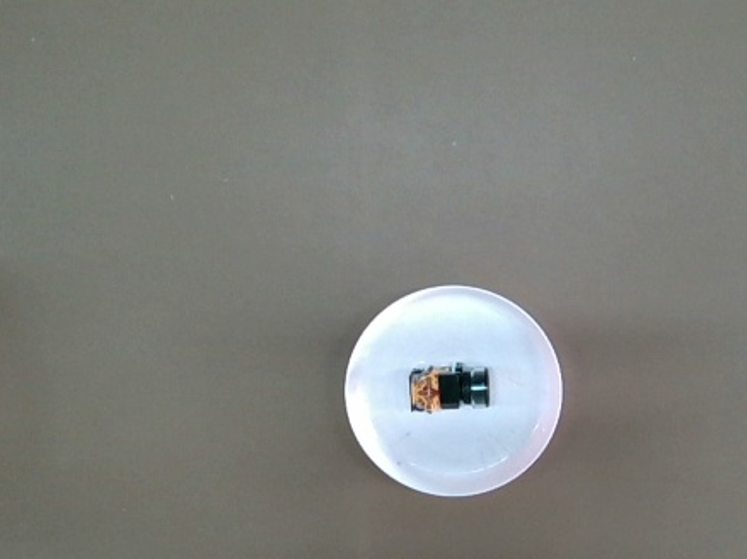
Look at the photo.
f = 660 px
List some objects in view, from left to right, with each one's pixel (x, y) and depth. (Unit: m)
small black orange bottle: [435, 389], 0.551 m
white plate: [466, 450], 0.589 m

